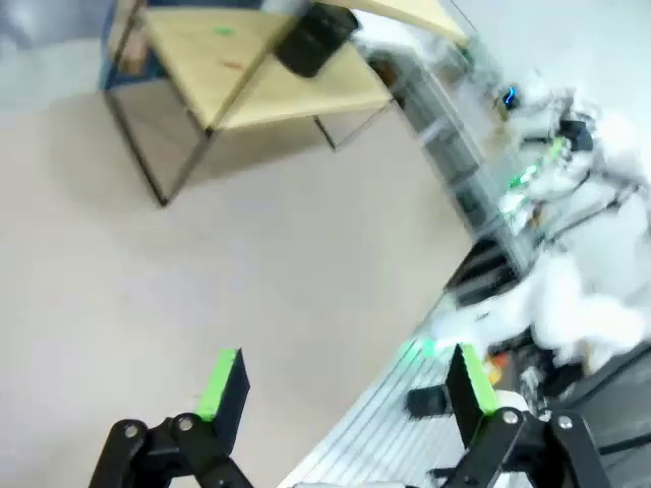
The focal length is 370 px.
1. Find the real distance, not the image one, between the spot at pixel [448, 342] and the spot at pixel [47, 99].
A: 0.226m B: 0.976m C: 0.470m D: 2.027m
D
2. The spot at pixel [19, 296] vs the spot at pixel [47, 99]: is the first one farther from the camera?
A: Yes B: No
B
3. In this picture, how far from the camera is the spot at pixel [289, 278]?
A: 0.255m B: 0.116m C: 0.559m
C
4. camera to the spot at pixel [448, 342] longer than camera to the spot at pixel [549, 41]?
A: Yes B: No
B
